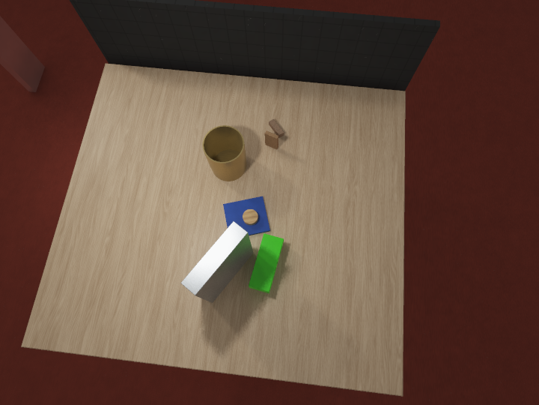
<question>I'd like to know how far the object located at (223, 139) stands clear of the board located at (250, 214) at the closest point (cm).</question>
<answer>6.8</answer>
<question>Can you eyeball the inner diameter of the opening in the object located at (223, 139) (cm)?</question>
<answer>10.6</answer>
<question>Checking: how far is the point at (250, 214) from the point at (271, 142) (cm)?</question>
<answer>23.2</answer>
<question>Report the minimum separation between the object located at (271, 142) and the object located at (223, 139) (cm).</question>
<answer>7.3</answer>
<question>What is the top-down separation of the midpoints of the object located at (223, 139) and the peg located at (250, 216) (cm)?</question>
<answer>18.4</answer>
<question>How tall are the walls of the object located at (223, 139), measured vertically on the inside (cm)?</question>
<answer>13.7</answer>
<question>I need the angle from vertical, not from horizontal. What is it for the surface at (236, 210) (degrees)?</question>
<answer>90</answer>
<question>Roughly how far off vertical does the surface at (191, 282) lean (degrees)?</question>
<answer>90</answer>
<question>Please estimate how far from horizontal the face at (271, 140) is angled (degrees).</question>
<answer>89</answer>
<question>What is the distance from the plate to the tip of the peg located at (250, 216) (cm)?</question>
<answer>1.7</answer>
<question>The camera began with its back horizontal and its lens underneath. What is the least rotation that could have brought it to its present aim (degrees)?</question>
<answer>18</answer>
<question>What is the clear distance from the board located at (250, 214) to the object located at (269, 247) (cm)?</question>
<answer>1.4</answer>
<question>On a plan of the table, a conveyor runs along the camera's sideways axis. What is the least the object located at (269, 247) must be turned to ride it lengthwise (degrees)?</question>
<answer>74</answer>
